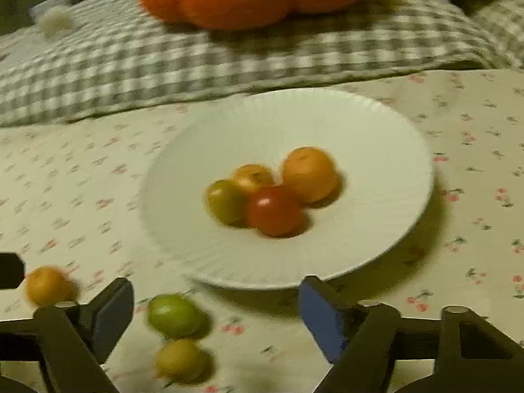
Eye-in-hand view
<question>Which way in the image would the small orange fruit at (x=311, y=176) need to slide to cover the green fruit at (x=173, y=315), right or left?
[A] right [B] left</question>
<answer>[B]</answer>
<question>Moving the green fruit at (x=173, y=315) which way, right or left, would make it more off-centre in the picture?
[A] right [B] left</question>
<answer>[B]</answer>
